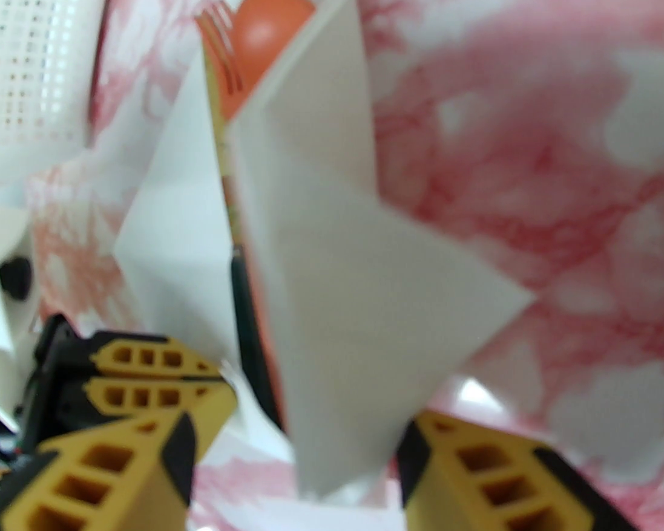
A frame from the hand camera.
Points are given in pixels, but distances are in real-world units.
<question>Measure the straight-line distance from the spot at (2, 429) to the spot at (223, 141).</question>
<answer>roughly 17.7 cm</answer>
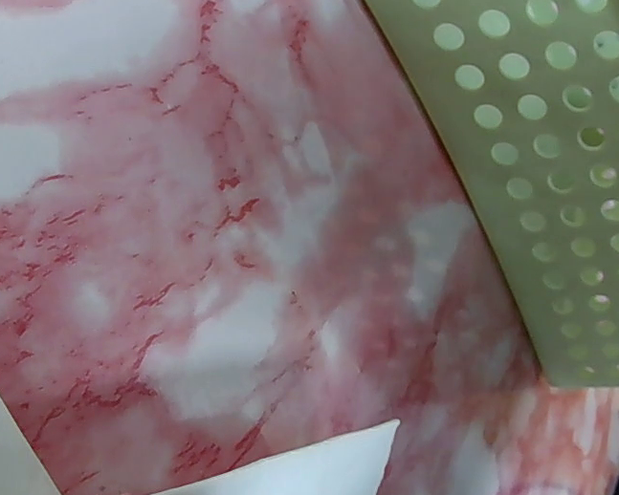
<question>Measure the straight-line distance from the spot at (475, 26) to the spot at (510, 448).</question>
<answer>roughly 16.4 cm</answer>
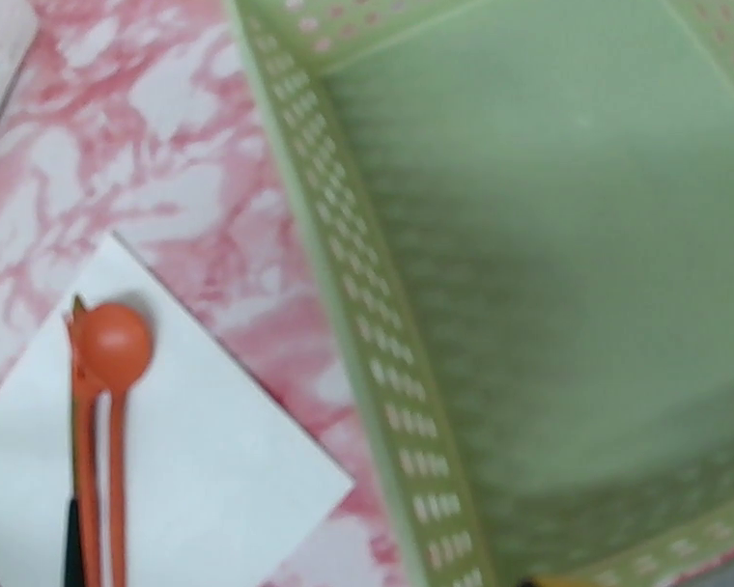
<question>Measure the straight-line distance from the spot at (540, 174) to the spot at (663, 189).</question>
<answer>roughly 5.6 cm</answer>
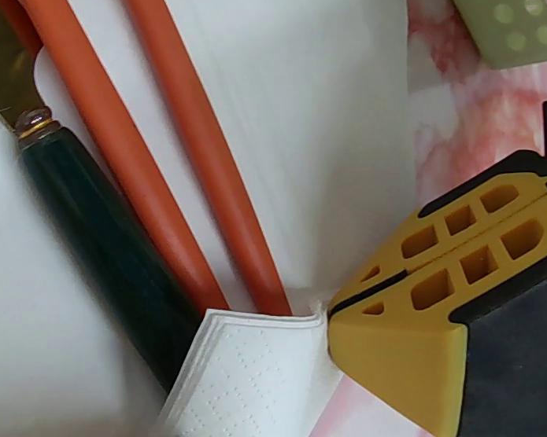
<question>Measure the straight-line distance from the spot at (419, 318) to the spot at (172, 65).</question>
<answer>roughly 7.2 cm</answer>
